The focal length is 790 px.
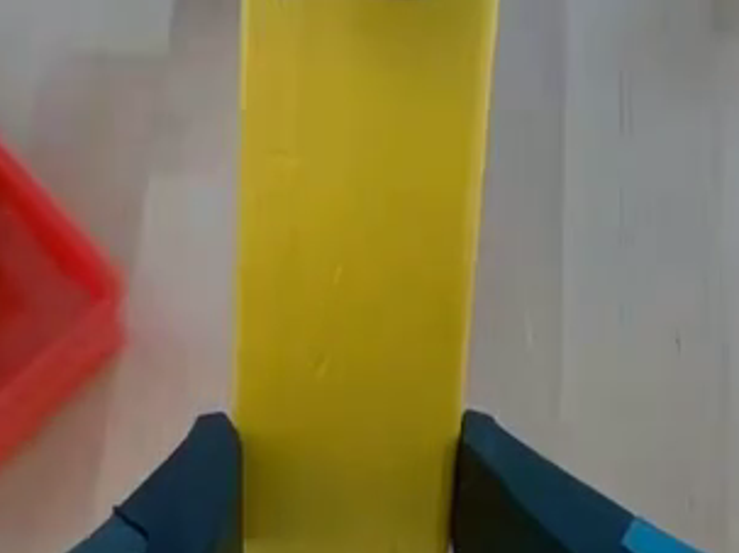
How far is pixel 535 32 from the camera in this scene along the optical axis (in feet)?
0.956

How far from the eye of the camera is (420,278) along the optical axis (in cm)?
9.6

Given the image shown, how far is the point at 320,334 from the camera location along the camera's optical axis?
0.318 ft

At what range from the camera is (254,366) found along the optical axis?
0.097m

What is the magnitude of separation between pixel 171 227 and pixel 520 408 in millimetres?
132

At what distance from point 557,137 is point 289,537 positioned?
213 millimetres

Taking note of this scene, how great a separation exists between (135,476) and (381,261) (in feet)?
0.596

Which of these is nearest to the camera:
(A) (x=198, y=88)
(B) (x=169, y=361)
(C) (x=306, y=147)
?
(C) (x=306, y=147)

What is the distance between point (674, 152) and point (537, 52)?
5.8 centimetres

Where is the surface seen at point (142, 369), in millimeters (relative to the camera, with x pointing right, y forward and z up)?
(-76, 256, -31)

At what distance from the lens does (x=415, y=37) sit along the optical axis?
0.093 m

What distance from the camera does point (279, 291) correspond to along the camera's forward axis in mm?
96

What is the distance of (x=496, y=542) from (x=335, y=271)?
0.036 m

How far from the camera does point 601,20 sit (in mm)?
292

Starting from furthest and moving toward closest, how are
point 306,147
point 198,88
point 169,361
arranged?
point 198,88
point 169,361
point 306,147

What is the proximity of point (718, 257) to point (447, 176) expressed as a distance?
0.670 feet

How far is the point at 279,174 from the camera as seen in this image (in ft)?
0.311

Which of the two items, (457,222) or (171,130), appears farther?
(171,130)

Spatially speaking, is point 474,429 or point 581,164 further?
point 581,164

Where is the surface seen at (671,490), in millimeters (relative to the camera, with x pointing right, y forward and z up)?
(90, 245, -65)

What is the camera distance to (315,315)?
97 mm

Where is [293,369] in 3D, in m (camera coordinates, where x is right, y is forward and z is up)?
(-0.010, 0.097, -0.012)

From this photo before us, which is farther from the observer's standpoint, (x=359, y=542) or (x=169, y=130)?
(x=169, y=130)
